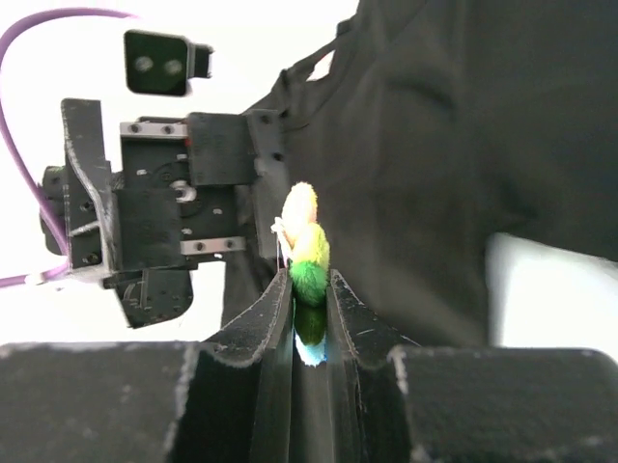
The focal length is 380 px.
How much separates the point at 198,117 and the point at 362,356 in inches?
8.95

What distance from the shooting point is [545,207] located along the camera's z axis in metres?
0.168

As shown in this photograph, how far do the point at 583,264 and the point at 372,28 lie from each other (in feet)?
0.786

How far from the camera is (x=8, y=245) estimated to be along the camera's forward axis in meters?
0.600

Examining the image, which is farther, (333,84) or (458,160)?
(333,84)

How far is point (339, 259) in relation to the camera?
31.0 cm

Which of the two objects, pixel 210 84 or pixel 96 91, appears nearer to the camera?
pixel 96 91

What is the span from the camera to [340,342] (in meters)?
0.079

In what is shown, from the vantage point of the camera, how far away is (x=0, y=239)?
0.593 metres

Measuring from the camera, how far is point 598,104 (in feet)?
0.512

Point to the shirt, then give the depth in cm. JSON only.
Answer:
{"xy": [444, 145], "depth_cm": 22.5}

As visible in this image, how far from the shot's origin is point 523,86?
0.607 feet

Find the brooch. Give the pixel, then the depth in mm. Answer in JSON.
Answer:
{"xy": [307, 253], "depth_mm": 129}

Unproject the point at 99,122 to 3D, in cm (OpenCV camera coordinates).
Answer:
(-12.4, -6.4, 21.7)

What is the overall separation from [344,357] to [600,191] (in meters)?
0.142

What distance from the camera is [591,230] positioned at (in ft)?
0.488

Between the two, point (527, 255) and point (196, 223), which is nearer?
point (527, 255)

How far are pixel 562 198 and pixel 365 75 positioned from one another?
195 mm

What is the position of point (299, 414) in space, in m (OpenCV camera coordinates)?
(-0.011, 0.154, 0.319)
